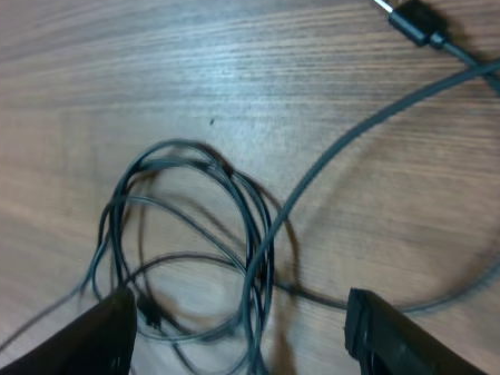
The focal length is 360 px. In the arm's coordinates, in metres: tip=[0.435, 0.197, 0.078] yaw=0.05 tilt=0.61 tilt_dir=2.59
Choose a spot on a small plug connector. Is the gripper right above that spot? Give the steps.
Small plug connector: pixel (422, 25)
Where the gripper would land: (341, 232)
Offset right in the picture ≈ 0.031 m
Offset up in the picture ≈ 0.088 m
Picture right, in the arm's axes = (cos(yaw), sin(yaw)) = (cos(0.05), sin(0.05)) = (0.999, 0.050)
Picture up, in the arm's axes = (-sin(yaw), cos(yaw)) = (-0.050, 0.999)
Move = offset right × picture right + offset up × picture up = 0.031 × (0.999, 0.050) + 0.088 × (-0.050, 0.999) = (0.027, 0.089) m
Goal = tip + move = (0.435, 0.197) + (0.027, 0.089) = (0.462, 0.286) m
Length of the move = √(0.027² + 0.089²) = 0.093 m
Lined up (within 0.02 m)? 0.093 ≥ 0.02, so no
